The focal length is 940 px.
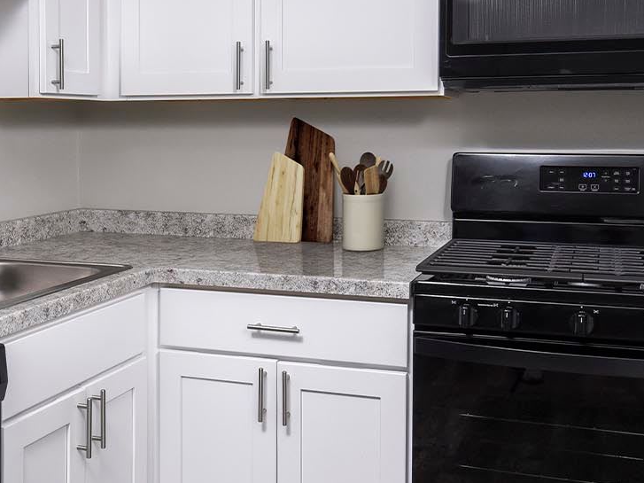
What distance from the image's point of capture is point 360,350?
92.9 inches

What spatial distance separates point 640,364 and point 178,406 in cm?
116

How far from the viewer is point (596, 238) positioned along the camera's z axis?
273 centimetres

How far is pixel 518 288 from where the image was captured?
7.11ft

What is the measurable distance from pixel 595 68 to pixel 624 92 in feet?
1.31

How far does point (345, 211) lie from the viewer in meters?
2.84

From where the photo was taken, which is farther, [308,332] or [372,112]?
[372,112]

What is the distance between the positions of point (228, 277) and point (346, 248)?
525mm

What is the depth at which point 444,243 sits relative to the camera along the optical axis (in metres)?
2.91

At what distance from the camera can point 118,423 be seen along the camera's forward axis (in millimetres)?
2344

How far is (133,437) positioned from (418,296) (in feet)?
2.71

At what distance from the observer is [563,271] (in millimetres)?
2265

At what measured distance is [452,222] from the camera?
9.54 feet

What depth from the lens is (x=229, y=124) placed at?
315 centimetres

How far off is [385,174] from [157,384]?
95cm

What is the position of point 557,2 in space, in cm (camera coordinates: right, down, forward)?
(60, -61, 241)

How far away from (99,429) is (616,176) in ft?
5.17

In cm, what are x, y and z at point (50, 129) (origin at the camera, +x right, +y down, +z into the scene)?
(-93, -38, 314)

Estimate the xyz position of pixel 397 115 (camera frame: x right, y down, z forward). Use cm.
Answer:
(23, -40, 297)
